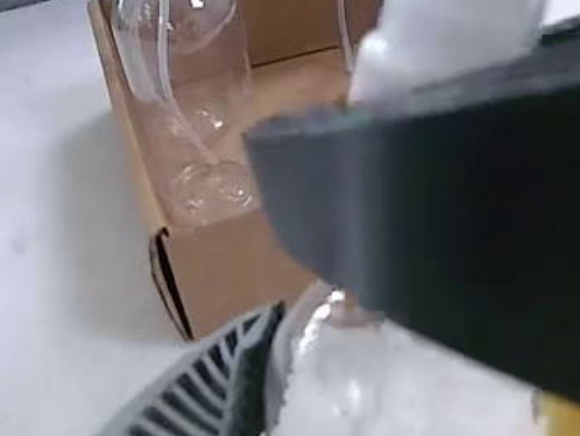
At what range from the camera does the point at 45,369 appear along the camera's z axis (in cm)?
26.5

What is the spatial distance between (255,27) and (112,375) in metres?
0.184

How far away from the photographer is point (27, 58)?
41.2cm

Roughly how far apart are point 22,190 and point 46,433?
0.413 ft

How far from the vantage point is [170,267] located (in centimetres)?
24.1

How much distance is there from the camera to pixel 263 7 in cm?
35.6

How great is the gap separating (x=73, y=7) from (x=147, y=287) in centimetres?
22.9

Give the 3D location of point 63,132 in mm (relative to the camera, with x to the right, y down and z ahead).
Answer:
(-106, -41, 361)

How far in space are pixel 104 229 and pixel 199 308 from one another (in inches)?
3.00

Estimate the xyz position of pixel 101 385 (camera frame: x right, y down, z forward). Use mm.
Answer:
(-62, 55, 257)

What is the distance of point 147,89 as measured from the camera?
27.6 centimetres

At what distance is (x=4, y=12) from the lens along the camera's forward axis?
17.66 inches

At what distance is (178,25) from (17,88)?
172 mm

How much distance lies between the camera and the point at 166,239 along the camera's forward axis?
0.229 meters

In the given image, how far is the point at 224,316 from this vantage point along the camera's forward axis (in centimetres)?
26.3

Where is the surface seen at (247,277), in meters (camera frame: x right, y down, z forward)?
(-0.014, 0.020, 0.253)

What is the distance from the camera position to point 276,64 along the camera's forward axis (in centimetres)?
38.1
